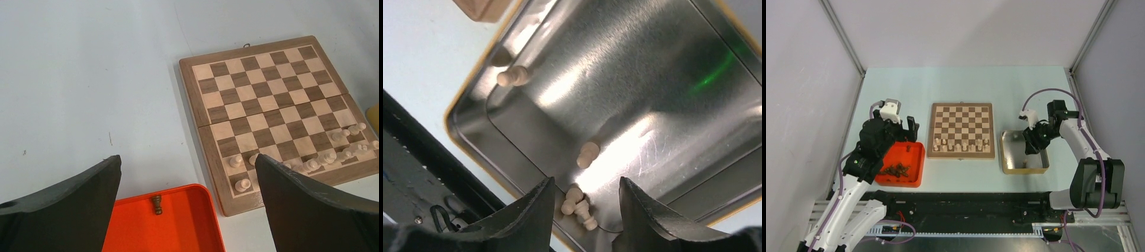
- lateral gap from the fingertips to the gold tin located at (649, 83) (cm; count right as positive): 4.7
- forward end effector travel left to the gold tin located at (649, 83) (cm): 7.6
